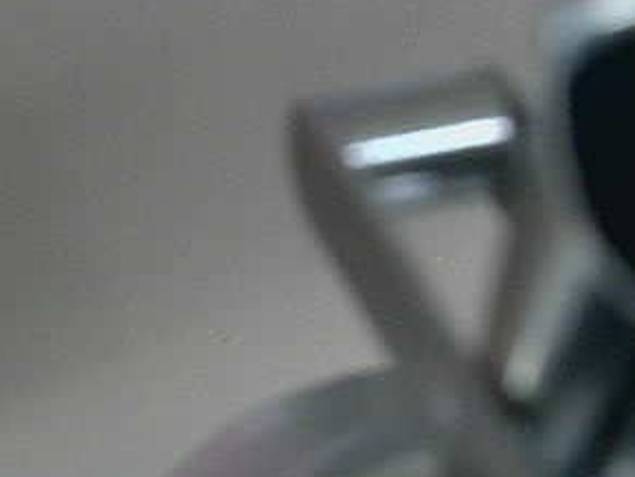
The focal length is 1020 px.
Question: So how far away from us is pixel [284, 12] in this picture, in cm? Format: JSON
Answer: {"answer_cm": 30.9}

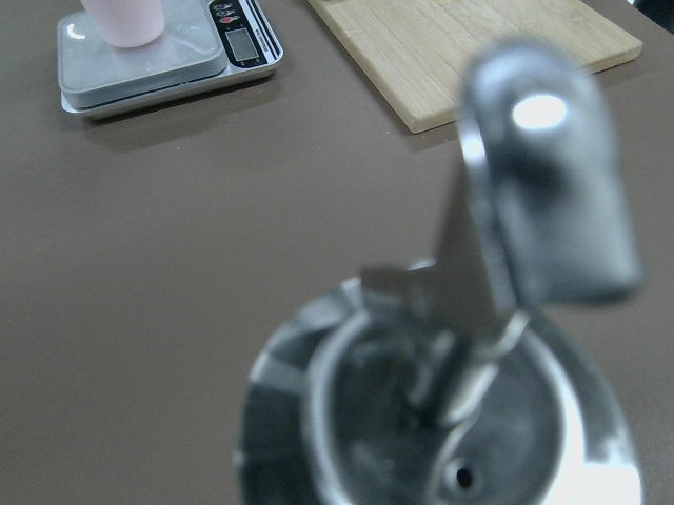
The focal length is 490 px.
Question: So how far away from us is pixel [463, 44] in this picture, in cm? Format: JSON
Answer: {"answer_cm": 45.8}

